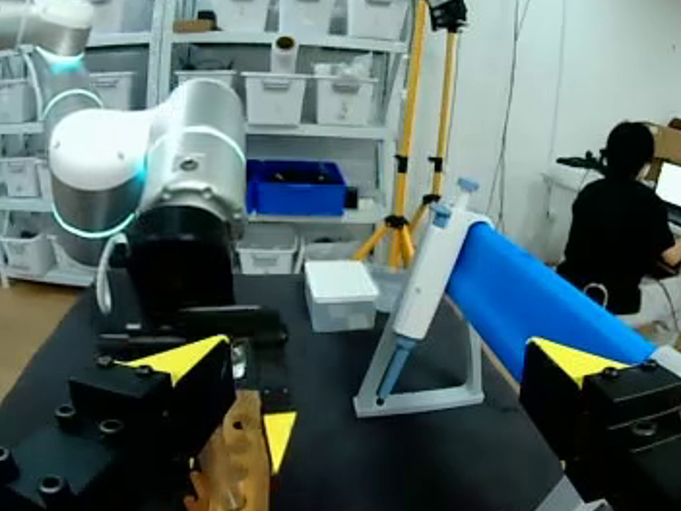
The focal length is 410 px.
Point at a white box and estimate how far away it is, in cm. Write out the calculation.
Position in the image: (340, 290)
Opposite edges: (307, 297), (377, 297)
Span in pixels = 377 - 307 = 70 px
Real span ≈ 10.8 cm
Depth = focal length × real span / span in pixels = 410 × 10.8 / 70 = 63.3 cm
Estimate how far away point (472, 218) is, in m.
0.33
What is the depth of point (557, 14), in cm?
251.4
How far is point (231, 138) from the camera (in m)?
0.37
